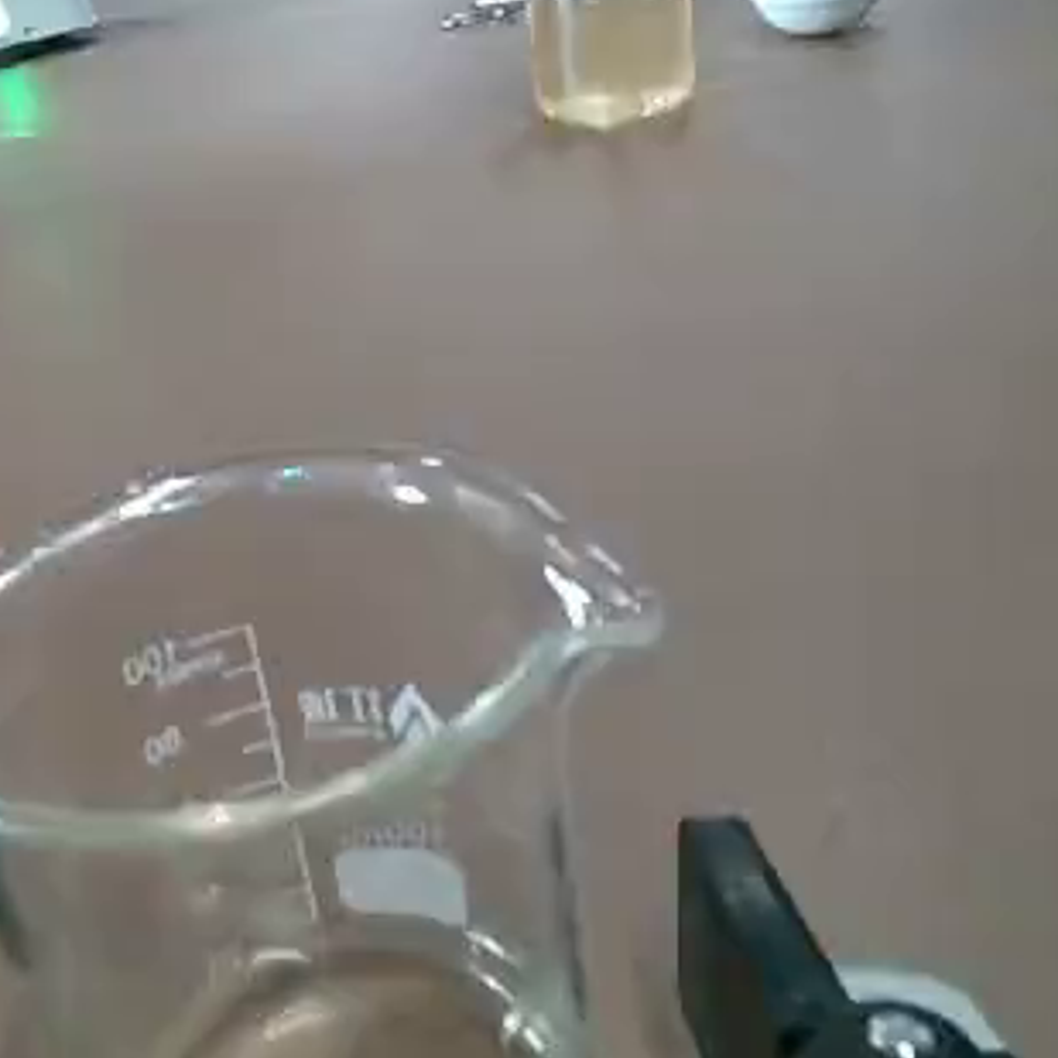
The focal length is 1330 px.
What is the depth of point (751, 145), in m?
0.499
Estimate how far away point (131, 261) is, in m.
0.479
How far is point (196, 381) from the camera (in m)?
0.357
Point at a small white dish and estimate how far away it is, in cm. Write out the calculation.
Pixel: (802, 5)
Opposite edges: (754, 5), (874, 5)
Span in pixels = 874 − 754 = 120 px
Actual span ≈ 5.8 cm
Distance = focal length × actual span / span in pixels = 1330 × 5.8 / 120 = 64.3 cm
